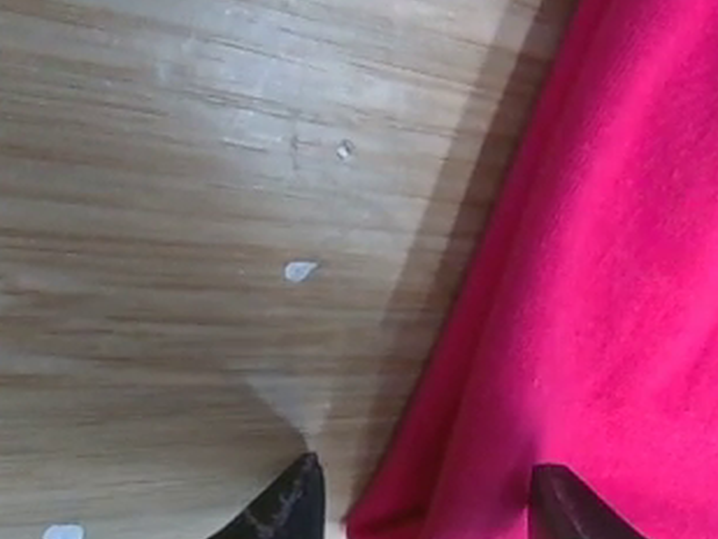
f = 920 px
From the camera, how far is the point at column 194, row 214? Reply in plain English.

The point at column 194, row 214 sits 121 mm from the camera.

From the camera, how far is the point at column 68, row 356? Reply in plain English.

The point at column 68, row 356 sits 121 mm from the camera.

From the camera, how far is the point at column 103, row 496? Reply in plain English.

The point at column 103, row 496 sits 132 mm from the camera.

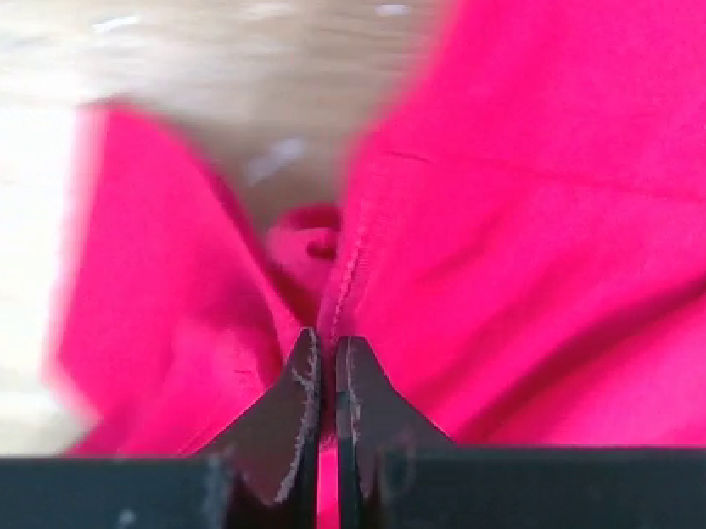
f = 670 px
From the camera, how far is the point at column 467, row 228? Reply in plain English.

The point at column 467, row 228 sits 201 mm from the camera.

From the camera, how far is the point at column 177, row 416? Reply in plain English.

The point at column 177, row 416 sits 216 mm from the camera.

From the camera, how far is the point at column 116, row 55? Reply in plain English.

The point at column 116, row 55 sits 205 mm from the camera.

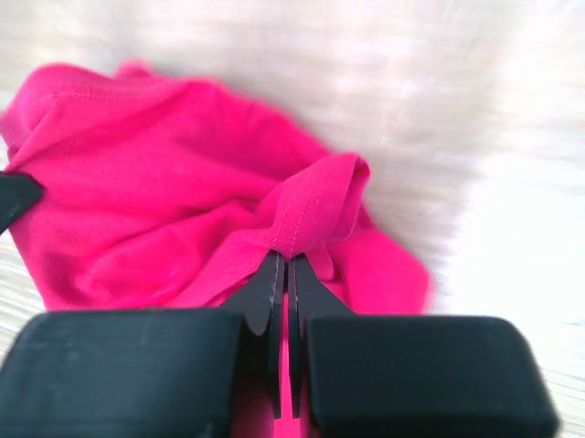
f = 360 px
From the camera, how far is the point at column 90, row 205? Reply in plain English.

The point at column 90, row 205 sits 196 mm from the camera.

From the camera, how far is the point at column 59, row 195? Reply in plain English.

The point at column 59, row 195 sits 190 mm from the camera.

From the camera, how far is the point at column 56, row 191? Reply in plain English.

The point at column 56, row 191 sits 188 mm from the camera.

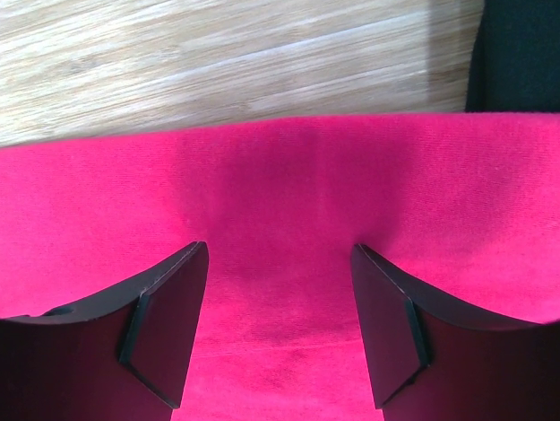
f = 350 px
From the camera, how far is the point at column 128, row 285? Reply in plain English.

The point at column 128, row 285 sits 96 mm from the camera.

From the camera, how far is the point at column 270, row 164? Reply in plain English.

The point at column 270, row 164 sits 140 mm from the camera.

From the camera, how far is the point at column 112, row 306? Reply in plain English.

The point at column 112, row 306 sits 80 mm from the camera.

